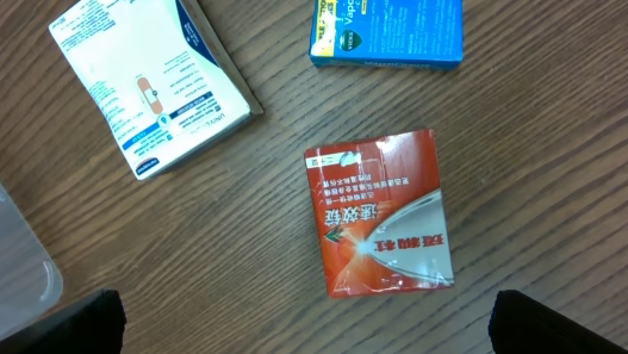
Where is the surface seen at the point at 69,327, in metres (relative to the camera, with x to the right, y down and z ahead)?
(-0.049, 0.030, 0.075)

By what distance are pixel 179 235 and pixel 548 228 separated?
23.4 centimetres

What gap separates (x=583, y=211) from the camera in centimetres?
22.9

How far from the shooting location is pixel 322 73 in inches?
9.51

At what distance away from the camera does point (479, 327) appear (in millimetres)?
243

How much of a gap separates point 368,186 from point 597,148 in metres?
0.135

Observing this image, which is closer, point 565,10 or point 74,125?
point 565,10

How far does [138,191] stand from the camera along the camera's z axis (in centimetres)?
26.5

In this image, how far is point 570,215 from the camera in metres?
0.230

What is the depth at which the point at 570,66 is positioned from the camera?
0.222m

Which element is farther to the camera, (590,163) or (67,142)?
(67,142)

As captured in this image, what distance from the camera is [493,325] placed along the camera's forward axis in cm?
9.5

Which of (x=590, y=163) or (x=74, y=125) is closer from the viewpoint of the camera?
(x=590, y=163)

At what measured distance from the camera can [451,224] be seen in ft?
0.786

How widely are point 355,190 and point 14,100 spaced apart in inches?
10.06

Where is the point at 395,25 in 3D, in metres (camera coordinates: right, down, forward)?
(0.043, -0.080, 0.204)

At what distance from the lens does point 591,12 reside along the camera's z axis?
21.9cm

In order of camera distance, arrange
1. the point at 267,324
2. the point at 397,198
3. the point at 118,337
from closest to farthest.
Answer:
the point at 118,337
the point at 397,198
the point at 267,324

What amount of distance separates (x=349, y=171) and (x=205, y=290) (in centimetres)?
13.4

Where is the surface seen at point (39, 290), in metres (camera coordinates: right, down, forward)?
(-0.177, 0.073, 0.243)

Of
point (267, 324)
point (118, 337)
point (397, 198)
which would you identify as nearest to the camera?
point (118, 337)

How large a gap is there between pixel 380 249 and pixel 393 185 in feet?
0.120

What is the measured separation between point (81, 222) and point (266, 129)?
0.500 ft
